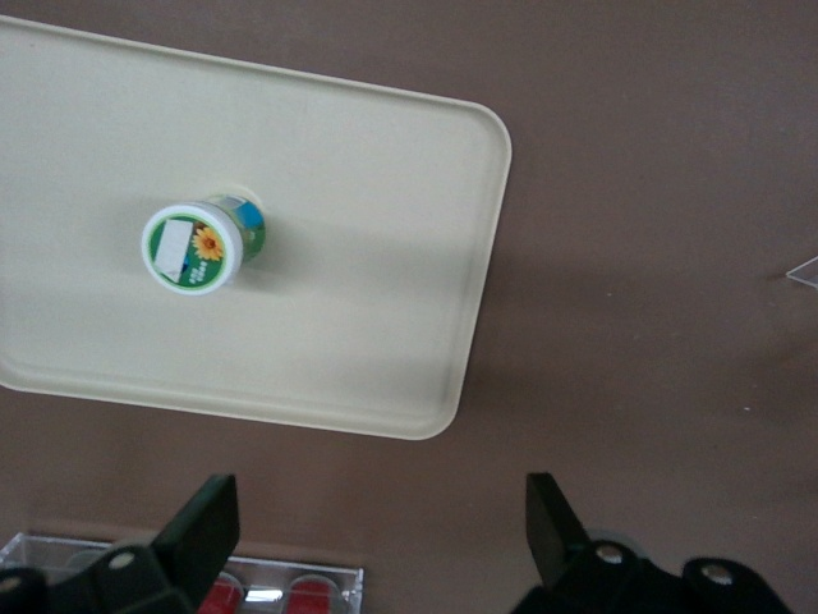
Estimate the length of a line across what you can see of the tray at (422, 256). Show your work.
Real size ≈ 27.4 cm
Edge pixels: (195, 412), (260, 65)
Size in the image = √((260 - 195)² + (412 - 65)²) = 353 px
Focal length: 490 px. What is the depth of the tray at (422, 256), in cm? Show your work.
Distance = focal length · real size / size in the image = 490 · 27.4 / 353 = 38.0 cm
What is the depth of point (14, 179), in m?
0.35
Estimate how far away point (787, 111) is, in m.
0.36
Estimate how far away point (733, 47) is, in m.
0.34
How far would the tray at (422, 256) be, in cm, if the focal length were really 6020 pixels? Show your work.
Distance = focal length · real size / size in the image = 6020 · 27.4 / 353 = 467.3 cm
